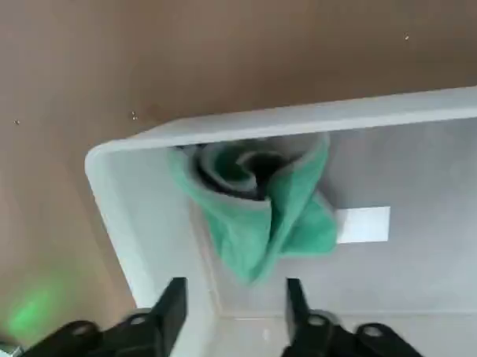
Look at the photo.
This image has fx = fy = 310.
remaining TCP advance to the green cloth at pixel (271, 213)?
Answer: About 8.1 centimeters.
Do I correct left or right to get aligned with the green cloth?
Answer: It's right for the green cloth.
Estimate the straight-line distance from the gripper tips to the white label.
Answer: The white label is 15.9 centimeters away.
